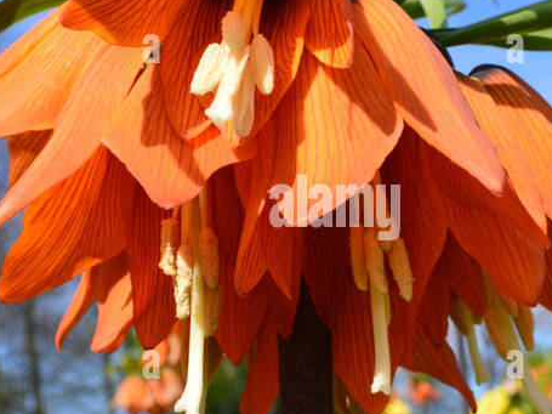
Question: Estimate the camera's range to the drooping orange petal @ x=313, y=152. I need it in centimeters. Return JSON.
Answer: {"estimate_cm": 27.6}

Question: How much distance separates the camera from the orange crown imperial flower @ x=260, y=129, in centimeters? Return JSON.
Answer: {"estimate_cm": 28.5}

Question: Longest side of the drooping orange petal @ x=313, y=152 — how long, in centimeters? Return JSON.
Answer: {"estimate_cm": 5.5}

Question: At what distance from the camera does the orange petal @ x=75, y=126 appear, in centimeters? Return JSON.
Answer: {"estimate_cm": 28.5}

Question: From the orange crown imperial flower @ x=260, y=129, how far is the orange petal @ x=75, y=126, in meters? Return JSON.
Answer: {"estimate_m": 0.038}

